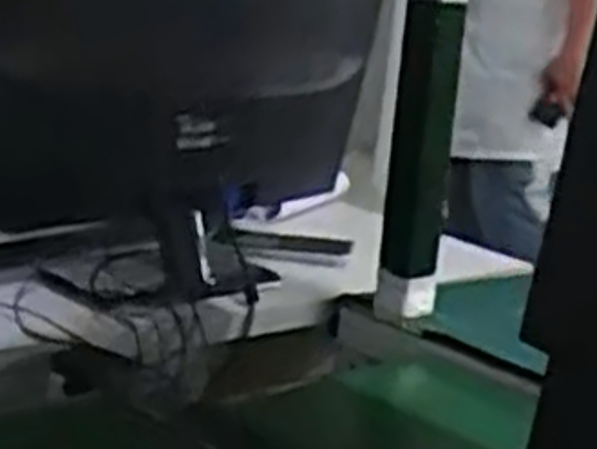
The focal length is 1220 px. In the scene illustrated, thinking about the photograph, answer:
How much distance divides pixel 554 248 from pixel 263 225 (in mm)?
791

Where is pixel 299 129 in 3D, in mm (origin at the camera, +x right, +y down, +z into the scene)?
(0, -93, 1204)

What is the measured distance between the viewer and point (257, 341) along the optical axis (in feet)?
3.781

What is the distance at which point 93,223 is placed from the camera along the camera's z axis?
116.2cm

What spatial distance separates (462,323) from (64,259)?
425 millimetres

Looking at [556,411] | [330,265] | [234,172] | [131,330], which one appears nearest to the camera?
[556,411]

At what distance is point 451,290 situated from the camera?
1.320 meters

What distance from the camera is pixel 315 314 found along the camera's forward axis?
1.209 meters

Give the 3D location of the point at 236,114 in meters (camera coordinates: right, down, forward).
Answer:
(-0.059, -0.103, 1.150)

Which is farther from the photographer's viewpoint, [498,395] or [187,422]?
[498,395]

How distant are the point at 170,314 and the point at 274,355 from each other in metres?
0.117

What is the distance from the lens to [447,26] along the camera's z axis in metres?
1.109

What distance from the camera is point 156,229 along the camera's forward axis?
118.3 cm

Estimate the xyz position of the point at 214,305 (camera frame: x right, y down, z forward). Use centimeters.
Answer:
(-8.0, 7.6, 115.5)

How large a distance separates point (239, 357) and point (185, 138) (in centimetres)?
20.9

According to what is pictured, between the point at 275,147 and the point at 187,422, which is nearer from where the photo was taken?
the point at 187,422

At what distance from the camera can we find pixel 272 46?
1149 millimetres

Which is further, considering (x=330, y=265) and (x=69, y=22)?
(x=330, y=265)

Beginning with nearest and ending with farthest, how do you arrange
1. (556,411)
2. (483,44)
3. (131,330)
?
(556,411) → (131,330) → (483,44)

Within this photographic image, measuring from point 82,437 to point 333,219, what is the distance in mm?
821

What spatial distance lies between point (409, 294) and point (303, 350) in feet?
0.398

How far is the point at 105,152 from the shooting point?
3.710ft

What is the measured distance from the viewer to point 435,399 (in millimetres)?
1116
